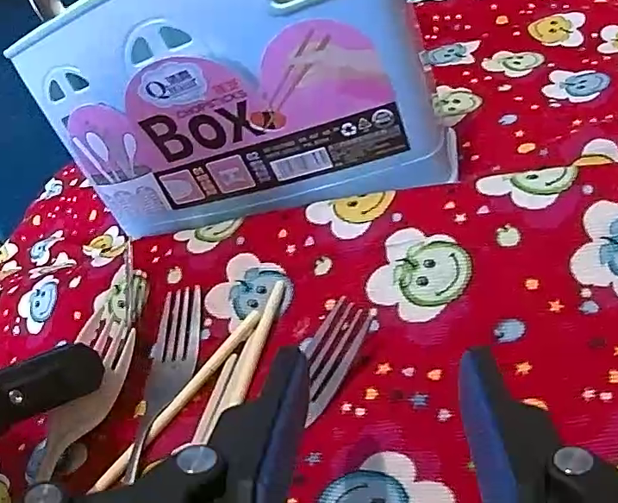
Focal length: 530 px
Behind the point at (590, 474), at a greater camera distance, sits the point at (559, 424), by 59 millimeters.
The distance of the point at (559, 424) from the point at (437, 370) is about 44 millimeters.
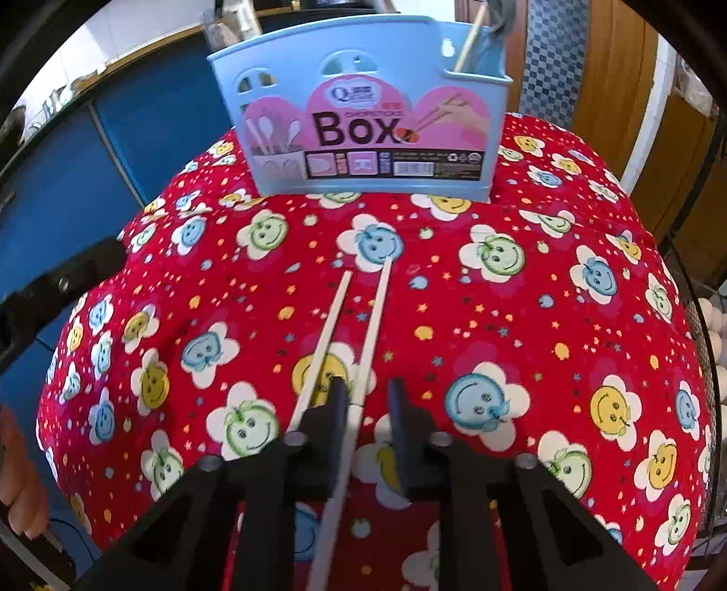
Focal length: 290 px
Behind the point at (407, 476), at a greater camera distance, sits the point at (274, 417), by 52 millimeters.
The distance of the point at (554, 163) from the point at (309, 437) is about 341 millimeters.
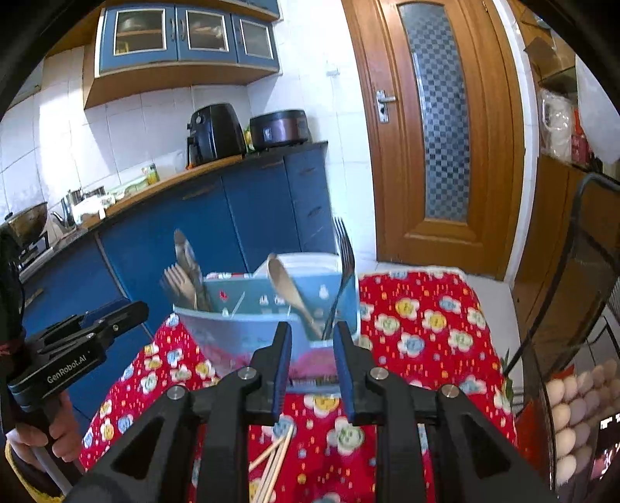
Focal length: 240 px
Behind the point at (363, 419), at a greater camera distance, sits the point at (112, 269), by 407 millimeters.
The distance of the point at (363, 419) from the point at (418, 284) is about 370 millimeters.
